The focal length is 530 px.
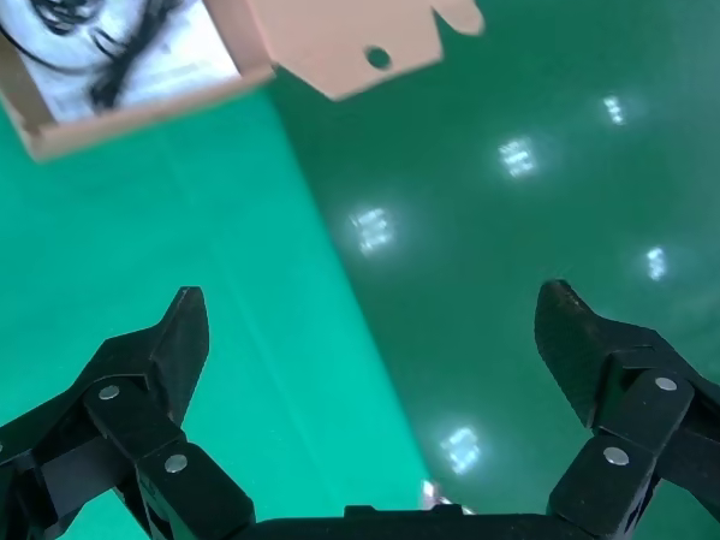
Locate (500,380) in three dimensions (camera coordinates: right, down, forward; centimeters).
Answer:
(16.2, 12.8, 61.4)

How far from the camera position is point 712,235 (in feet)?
2.76

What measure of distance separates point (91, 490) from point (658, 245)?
0.87 meters

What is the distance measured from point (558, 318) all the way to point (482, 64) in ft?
1.86

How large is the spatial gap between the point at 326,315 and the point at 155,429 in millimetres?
393

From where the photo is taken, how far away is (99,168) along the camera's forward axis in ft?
1.24

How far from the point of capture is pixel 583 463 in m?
0.08

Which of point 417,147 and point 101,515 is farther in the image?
point 417,147

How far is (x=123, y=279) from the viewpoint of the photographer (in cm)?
38.0

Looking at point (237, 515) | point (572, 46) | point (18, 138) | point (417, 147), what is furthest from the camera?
point (572, 46)

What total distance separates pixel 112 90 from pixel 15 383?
0.711 ft

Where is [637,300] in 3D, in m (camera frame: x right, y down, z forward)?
(0.408, 0.045, 0.788)

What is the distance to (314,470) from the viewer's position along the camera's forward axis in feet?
1.51

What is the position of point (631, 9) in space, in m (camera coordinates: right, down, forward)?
(0.398, -0.384, 0.783)

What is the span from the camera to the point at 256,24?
409mm

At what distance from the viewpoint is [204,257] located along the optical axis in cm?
41.9

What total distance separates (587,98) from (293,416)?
612 mm

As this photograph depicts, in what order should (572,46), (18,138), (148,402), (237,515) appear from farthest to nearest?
(572,46) > (18,138) > (148,402) > (237,515)

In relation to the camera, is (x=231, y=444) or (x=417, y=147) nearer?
(x=231, y=444)

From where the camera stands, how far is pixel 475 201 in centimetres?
61.1

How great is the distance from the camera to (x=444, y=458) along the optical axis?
0.55 m

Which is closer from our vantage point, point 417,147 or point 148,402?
point 148,402

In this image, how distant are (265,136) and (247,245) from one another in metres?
0.10
